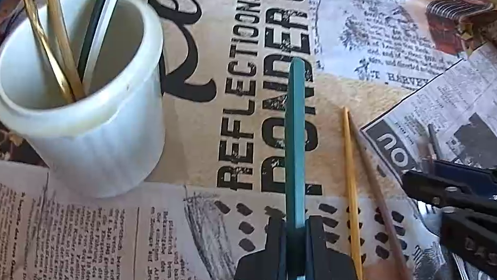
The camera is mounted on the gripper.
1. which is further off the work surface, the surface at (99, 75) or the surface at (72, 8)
the surface at (72, 8)
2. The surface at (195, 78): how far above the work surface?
approximately 0.0 inches
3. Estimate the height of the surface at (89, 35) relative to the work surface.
approximately 3.1 inches
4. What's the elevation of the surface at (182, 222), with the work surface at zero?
approximately 0.0 inches
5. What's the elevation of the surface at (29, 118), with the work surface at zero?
approximately 3.6 inches
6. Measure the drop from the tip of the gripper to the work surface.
approximately 2.7 inches
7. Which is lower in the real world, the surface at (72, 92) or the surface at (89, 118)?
the surface at (72, 92)
